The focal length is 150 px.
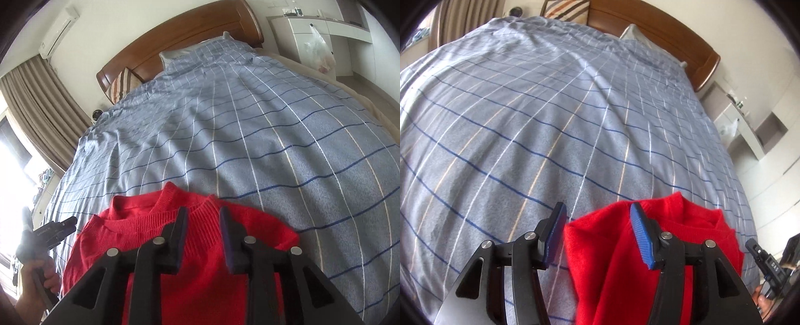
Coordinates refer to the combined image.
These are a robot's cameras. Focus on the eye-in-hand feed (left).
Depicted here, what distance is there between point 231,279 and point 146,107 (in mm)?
774

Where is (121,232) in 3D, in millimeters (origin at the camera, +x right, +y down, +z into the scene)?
(-118, 88, 191)

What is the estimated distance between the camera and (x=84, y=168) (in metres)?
0.552

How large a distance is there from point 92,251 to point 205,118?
1.103ft

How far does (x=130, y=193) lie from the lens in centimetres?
25.2

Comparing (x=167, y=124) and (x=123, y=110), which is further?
(x=123, y=110)

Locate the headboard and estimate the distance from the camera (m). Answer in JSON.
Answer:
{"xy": [175, 42], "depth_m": 0.980}

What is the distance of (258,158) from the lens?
0.176 metres

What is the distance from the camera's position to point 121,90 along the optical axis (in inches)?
48.89

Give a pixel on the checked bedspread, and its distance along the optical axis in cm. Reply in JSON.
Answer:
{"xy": [250, 130], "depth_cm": 21.7}

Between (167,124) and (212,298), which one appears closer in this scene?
(212,298)

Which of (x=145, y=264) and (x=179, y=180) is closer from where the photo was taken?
(x=145, y=264)

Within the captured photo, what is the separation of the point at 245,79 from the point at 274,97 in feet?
0.647

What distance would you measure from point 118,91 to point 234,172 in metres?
1.607

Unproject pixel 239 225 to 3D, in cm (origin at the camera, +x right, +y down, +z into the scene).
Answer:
(2.4, 3.5, 9.3)

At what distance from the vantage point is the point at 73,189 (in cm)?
46.2

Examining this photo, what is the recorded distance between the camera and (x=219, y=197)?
0.168 meters

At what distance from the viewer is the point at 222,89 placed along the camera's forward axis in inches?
15.81

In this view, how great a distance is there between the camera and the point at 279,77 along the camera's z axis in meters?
0.292
